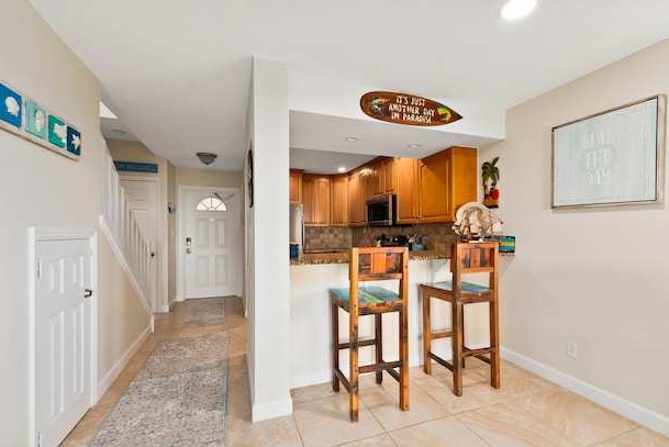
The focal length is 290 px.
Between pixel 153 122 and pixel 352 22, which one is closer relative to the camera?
pixel 352 22

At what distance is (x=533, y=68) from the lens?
205cm

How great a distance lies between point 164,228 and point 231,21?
142 inches

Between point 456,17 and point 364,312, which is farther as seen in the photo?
point 364,312

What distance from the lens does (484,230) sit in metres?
2.78

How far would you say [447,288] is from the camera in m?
2.36

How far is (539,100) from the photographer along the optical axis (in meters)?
2.45

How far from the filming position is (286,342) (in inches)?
76.0

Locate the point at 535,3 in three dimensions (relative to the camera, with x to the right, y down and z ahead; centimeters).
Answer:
(101, -110, 144)

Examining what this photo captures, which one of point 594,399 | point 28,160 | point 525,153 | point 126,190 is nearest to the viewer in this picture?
point 28,160

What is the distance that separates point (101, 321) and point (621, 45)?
13.2 ft

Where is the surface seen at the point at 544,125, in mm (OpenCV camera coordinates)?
(1762, -818, 2410)

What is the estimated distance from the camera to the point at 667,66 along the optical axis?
67.7 inches

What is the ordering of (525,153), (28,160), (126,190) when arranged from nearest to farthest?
1. (28,160)
2. (525,153)
3. (126,190)

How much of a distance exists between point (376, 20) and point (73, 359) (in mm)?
2708

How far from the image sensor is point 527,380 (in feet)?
7.67

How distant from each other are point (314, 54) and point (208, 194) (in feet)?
13.0

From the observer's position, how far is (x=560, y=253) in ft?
7.50

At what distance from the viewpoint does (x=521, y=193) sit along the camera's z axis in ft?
8.54

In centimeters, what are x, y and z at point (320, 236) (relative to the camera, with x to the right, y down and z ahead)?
(-28, 27, 580)

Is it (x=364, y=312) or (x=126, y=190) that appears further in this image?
(x=126, y=190)

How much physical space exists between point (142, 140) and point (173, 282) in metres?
2.34

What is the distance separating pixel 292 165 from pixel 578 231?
3874mm
